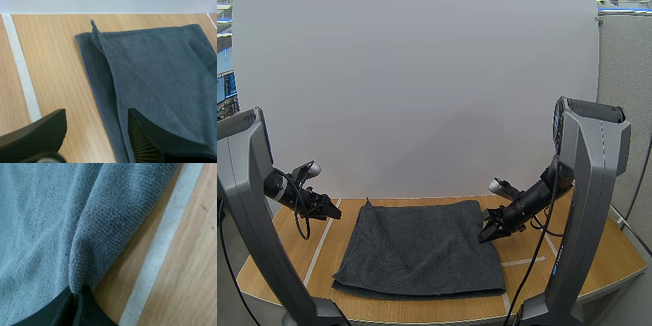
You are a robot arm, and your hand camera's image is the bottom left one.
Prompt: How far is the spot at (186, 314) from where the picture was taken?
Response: about 10.5 cm

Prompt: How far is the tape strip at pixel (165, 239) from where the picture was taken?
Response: about 11.7 cm

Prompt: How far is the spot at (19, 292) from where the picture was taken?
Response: about 17.7 cm

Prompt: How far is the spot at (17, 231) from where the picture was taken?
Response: about 19.5 cm

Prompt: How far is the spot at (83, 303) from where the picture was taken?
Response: about 8.8 cm

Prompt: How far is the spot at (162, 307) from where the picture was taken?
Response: about 11.2 cm

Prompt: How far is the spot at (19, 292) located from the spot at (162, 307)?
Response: about 14.3 cm

